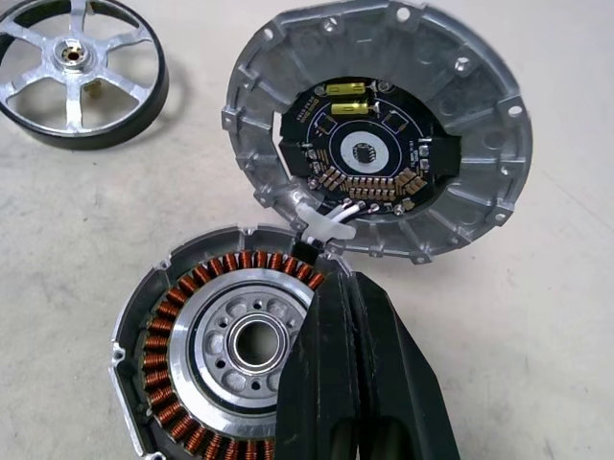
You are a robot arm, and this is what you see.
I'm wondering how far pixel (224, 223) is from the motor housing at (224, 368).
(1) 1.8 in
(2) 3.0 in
2
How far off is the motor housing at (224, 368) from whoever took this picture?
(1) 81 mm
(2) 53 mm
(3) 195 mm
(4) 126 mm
4
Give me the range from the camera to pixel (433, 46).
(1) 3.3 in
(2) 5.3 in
1
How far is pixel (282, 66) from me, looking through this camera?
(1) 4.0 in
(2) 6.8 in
1
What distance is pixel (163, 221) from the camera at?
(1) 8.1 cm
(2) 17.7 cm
2
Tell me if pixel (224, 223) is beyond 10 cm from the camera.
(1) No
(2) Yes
2
